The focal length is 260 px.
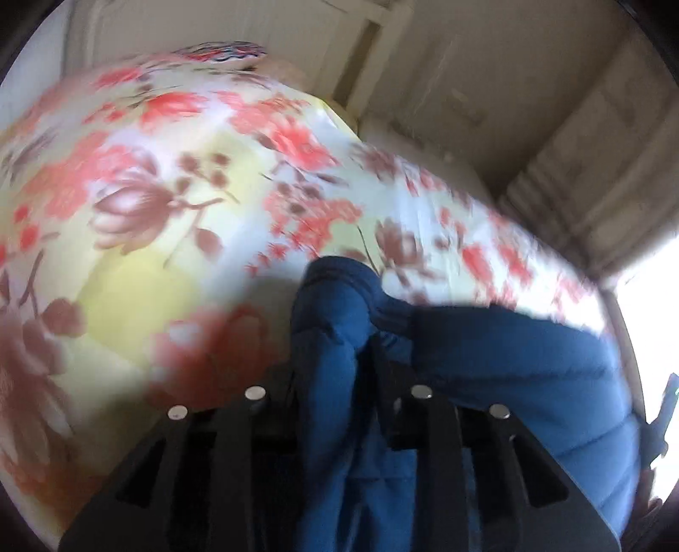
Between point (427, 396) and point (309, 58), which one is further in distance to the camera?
point (309, 58)

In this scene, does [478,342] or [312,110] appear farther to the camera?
[312,110]

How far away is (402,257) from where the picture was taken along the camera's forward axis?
197mm

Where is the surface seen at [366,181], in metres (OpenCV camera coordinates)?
(0.027, -0.097, 0.242)

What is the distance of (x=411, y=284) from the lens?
184 mm

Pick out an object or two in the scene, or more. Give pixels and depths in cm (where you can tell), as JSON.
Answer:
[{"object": "pale wall", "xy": [488, 85], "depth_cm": 65.8}, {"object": "floral sheet", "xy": [140, 178], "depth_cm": 10.7}, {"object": "blue quilted padded jacket", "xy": [509, 365]}]

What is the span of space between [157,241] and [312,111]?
0.25 meters

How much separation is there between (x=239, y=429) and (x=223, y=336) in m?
0.07

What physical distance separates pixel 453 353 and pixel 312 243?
0.367 ft

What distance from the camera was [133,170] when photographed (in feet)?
0.34

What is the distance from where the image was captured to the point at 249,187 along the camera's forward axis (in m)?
0.17

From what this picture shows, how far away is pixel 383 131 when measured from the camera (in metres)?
0.77

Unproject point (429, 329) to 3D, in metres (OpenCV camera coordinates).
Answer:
(0.053, 0.028, 0.146)

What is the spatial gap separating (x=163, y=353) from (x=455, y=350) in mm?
152

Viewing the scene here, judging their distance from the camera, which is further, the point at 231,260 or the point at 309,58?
the point at 309,58

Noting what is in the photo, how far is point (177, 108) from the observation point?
137 mm

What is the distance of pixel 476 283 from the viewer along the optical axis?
21.7cm

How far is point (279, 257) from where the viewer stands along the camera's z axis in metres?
0.16
